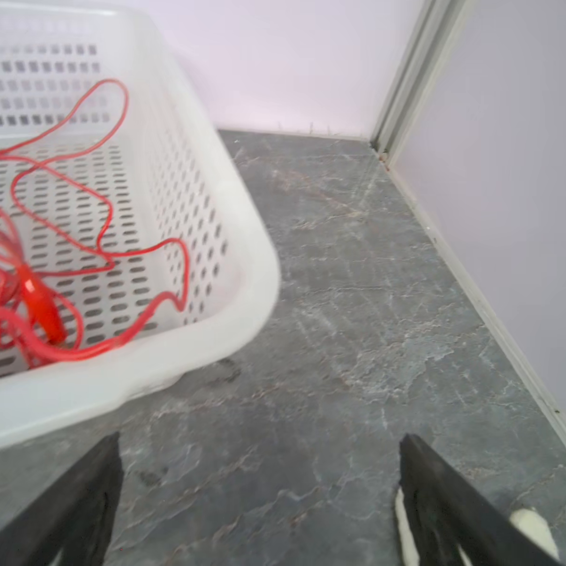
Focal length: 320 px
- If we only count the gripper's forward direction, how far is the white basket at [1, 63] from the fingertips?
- That'd be 270 millimeters.
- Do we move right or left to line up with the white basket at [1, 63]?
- Hmm, left.
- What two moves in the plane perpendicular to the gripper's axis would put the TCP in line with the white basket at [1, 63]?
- Move the gripper 226 millimeters left and 115 millimeters up.
